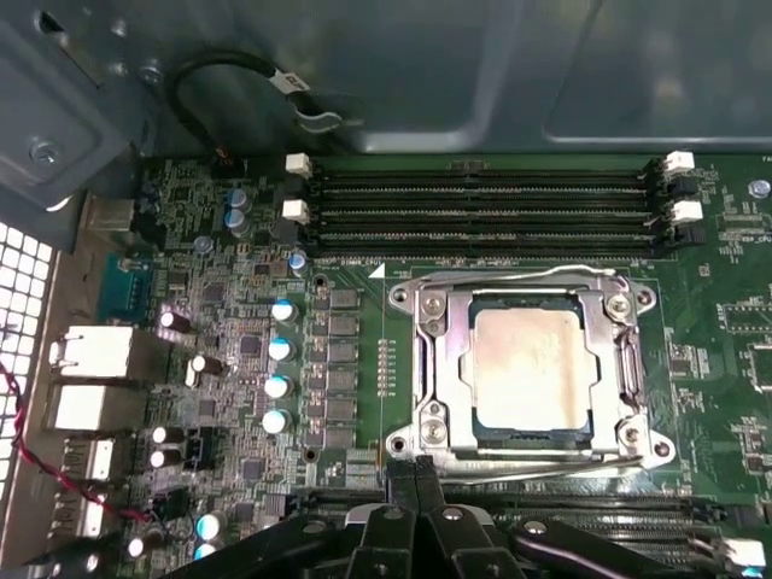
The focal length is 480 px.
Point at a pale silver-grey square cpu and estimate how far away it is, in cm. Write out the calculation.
Pixel: (527, 366)
Endpoints: (471, 369), (595, 369)
Size in pixels = 595 − 471 = 124 px
Actual size ≈ 4.5 cm
Depth = focal length × actual size / size in pixels = 480 × 4.5 / 124 = 17.4 cm
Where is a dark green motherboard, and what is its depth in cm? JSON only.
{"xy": [350, 361], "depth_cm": 17.8}
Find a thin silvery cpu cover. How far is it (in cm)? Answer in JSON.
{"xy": [439, 361], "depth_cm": 17.6}
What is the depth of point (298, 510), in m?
0.160
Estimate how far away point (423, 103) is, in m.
0.180
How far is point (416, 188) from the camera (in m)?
0.198
